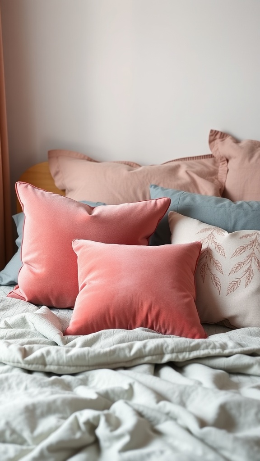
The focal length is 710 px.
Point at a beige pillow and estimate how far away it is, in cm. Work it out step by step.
Location: (133, 177)
Edges: (53, 177), (225, 177)
Span in pixels = 225 - 53 = 172 px
Actual span ≈ 66.0 cm
Depth = focal length × actual span / span in pixels = 710 × 66.0 / 172 = 272.4 cm
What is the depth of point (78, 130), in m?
2.984
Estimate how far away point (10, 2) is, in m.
2.900
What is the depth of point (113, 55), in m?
2.892
